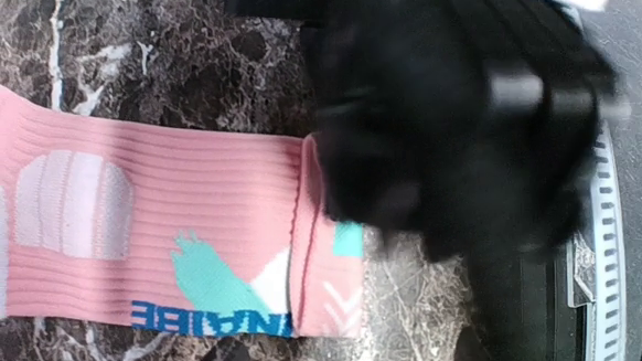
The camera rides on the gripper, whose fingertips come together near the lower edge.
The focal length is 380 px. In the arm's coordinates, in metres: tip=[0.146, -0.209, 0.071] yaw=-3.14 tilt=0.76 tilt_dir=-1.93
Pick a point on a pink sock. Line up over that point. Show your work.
Pink sock: at (184, 232)
Going straight down, the gripper lands at: (312, 324)
Error right in the picture ≈ -0.050 m
Error up in the picture ≈ 0.035 m
Picture right, in the arm's axes = (cos(yaw), sin(yaw)) = (cos(-3.14), sin(-3.14)) = (-1.000, -0.002)
Picture up, in the arm's axes = (-sin(yaw), cos(yaw)) = (0.002, -1.000)
Move = error right × picture right + error up × picture up = -0.050 × (-1.000, -0.002) + 0.035 × (0.002, -1.000) = (0.050, -0.035) m
Target = tip + move = (0.146, -0.209) + (0.050, -0.035) = (0.196, -0.244) m
Distance to move = √(0.050² + (-0.035)²) = 0.061 m
Lined up already (within 0.02 m)? 0.061 ≥ 0.02, so no
